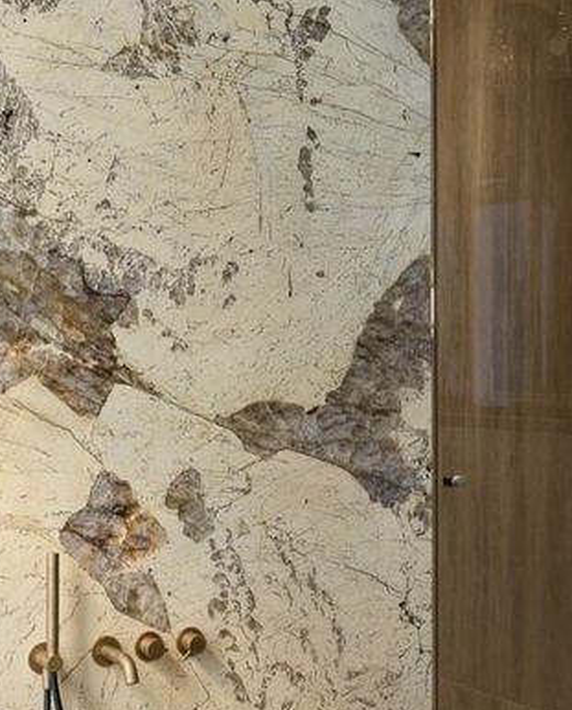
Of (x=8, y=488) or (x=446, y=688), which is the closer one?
(x=8, y=488)

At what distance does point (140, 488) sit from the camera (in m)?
2.74

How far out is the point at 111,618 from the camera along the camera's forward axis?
2.71 meters

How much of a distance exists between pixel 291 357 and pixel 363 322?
0.60 feet

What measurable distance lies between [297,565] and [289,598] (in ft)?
0.22

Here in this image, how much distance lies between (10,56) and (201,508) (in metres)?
0.91

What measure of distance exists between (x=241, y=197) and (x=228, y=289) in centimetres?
18

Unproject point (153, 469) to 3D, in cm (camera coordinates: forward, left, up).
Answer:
(275, 25, -22)

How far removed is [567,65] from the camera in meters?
3.25

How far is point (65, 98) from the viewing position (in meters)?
2.66

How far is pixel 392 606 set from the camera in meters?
3.00

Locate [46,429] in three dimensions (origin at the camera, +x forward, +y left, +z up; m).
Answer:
(2.65, 0.44, -0.14)

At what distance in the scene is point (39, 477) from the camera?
265 cm

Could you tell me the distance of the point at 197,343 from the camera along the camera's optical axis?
2.79 meters

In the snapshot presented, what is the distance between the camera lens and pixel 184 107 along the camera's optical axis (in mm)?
2781

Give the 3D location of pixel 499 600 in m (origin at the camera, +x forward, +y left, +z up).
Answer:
(3.18, -0.47, -0.54)

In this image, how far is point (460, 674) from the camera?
313 centimetres

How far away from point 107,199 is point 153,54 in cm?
30

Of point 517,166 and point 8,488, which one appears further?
point 517,166

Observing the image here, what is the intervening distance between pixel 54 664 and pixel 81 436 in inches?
16.3
